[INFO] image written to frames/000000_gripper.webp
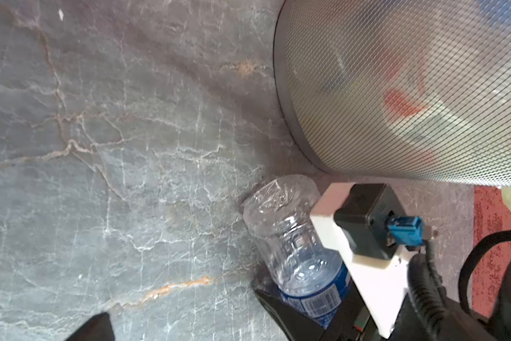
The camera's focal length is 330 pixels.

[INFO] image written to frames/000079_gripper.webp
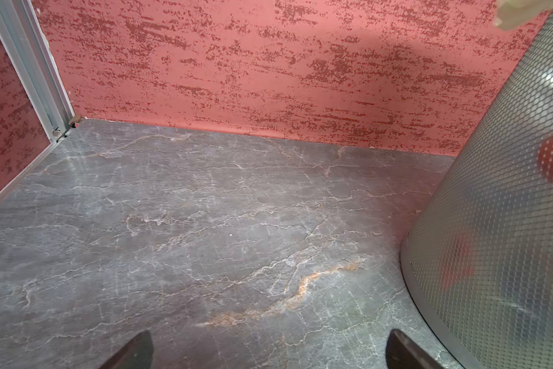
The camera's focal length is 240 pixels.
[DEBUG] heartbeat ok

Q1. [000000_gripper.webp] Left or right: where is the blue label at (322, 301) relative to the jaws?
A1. Right

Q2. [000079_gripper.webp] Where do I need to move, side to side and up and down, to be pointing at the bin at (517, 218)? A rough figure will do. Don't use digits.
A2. Right: sixteen centimetres, up: one centimetre

